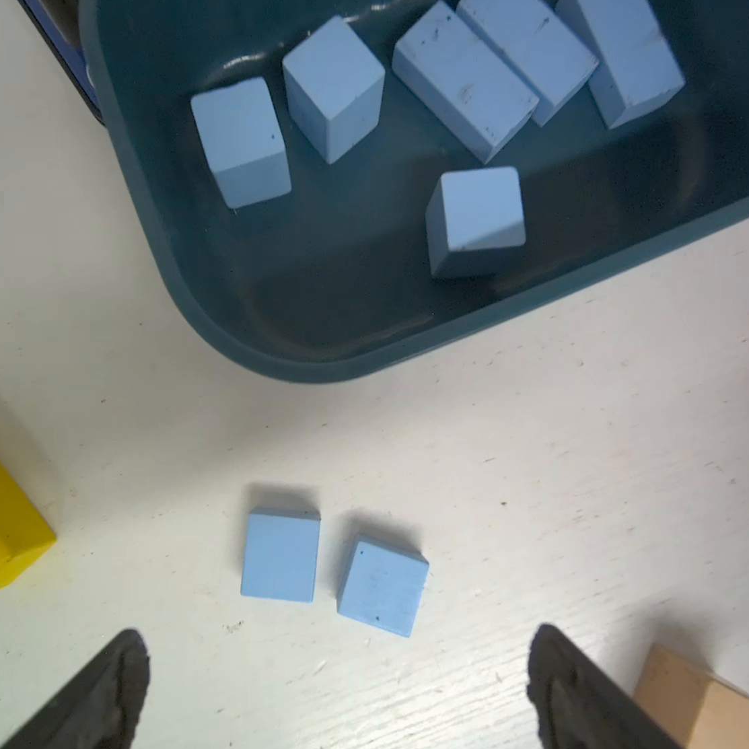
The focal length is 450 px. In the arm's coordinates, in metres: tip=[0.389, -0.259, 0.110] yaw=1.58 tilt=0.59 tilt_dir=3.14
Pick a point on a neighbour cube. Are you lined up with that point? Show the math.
Neighbour cube: at (382, 585)
Spot straight below the gripper: (341, 550)
Gap right in the picture ≈ 0.016 m
Gap up in the picture ≈ -0.010 m
Picture right, in the arm's axes = (cos(yaw), sin(yaw)) = (cos(1.58), sin(1.58)) = (-0.009, 1.000)
Picture up, in the arm's axes = (-sin(yaw), cos(yaw)) = (-1.000, -0.009)
Move = gap right × picture right + gap up × picture up = 0.016 × (-0.009, 1.000) + (-0.010) × (-1.000, -0.009) = (0.010, 0.016) m
Goal = tip + move = (0.389, -0.259) + (0.010, 0.016) = (0.399, -0.243) m
Length of the move = √(0.010² + 0.016²) = 0.019 m
Lined up (within 0.02 m)? 0.019 < 0.02, so yes
